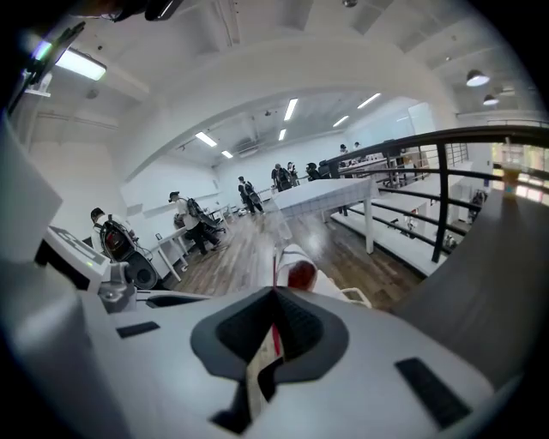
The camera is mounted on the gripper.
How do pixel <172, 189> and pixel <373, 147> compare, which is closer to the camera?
pixel <373, 147>

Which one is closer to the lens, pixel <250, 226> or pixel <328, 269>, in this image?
pixel <328, 269>

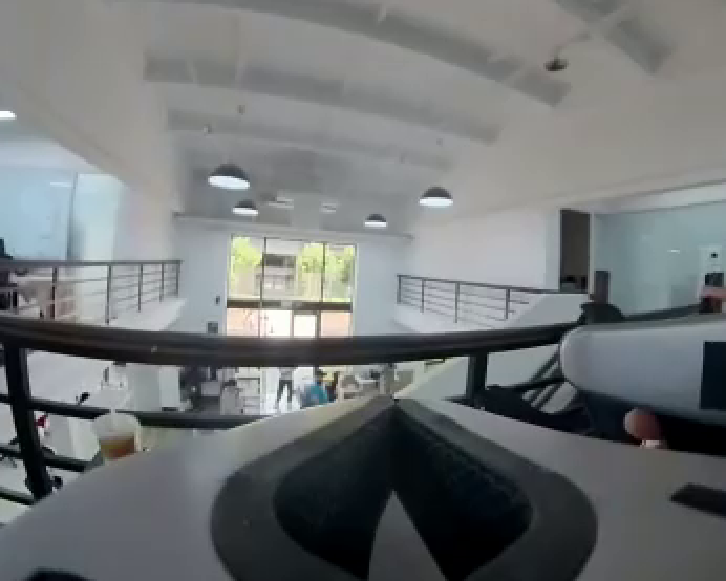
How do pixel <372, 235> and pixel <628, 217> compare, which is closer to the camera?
pixel <628, 217>

